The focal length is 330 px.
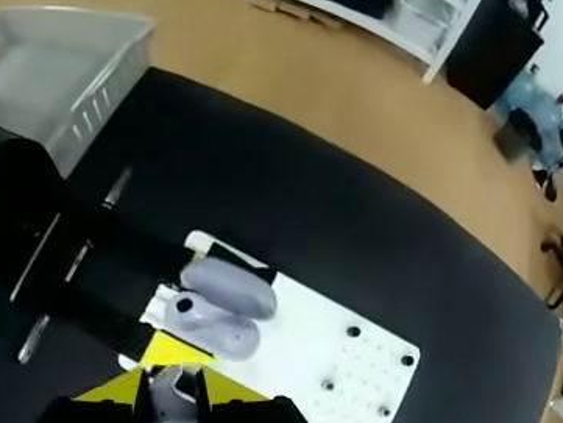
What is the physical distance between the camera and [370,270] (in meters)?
0.365

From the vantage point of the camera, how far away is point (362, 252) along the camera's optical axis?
14.63 inches

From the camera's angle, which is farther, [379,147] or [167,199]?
[379,147]

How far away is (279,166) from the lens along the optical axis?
39.0 cm

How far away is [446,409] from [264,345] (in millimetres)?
264

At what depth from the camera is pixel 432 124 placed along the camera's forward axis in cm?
158.8

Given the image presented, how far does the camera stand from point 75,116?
284 millimetres

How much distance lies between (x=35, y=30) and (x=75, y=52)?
0.317 feet

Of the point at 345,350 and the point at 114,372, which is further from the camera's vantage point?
the point at 345,350

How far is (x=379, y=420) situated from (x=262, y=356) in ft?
0.520

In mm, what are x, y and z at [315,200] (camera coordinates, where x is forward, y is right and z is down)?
(382, 40, -13)

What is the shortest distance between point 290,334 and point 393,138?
4.454 feet

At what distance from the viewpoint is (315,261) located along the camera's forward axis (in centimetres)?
35.4

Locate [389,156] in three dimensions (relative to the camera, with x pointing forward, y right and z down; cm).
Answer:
(142.5, 49.3, -24.8)

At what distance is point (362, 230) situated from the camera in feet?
1.253

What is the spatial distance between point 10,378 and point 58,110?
1.180 ft

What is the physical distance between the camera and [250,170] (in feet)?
1.241

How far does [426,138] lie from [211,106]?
1.424 m

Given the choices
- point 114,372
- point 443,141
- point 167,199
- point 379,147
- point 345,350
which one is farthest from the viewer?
point 443,141

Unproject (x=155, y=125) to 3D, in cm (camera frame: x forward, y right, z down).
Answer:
(37.8, -14.9, -10.9)

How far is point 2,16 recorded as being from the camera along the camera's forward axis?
344 mm

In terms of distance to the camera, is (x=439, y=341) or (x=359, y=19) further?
(x=359, y=19)

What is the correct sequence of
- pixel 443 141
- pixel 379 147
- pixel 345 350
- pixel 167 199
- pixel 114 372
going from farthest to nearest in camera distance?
pixel 443 141, pixel 379 147, pixel 167 199, pixel 345 350, pixel 114 372
